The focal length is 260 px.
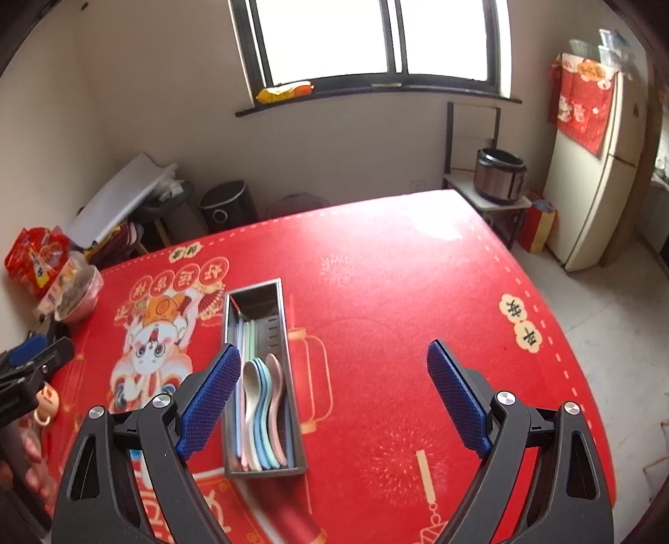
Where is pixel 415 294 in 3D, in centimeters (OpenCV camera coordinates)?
(12.8, 3.6, 39.9)

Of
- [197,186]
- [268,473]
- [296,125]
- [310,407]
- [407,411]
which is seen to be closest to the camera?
[268,473]

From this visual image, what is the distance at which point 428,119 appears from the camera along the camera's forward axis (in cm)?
110.5

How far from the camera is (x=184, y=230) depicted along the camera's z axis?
4.042ft

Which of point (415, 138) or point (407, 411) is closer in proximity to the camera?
point (407, 411)

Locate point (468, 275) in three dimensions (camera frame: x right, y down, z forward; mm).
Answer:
(232, 4, 410)

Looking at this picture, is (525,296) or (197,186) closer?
(525,296)

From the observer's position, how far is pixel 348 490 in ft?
0.705

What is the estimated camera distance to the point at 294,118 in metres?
1.038

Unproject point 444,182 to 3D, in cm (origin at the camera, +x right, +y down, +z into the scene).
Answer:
(63.9, -52.0, 135.7)

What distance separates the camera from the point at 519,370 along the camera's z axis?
0.910 feet

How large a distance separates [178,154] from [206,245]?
841 millimetres

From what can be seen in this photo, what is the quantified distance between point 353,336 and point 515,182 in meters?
1.116

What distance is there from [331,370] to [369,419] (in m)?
0.084

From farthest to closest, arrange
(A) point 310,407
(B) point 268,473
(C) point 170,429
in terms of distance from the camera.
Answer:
(A) point 310,407
(B) point 268,473
(C) point 170,429

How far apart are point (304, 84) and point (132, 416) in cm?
123.0

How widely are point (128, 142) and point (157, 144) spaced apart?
19.3cm

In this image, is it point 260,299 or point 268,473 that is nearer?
point 268,473

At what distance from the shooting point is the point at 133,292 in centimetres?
49.6

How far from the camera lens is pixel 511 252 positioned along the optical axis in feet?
4.686

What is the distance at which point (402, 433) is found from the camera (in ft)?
0.841

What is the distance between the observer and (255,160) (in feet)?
3.758

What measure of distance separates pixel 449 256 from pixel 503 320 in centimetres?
15.9
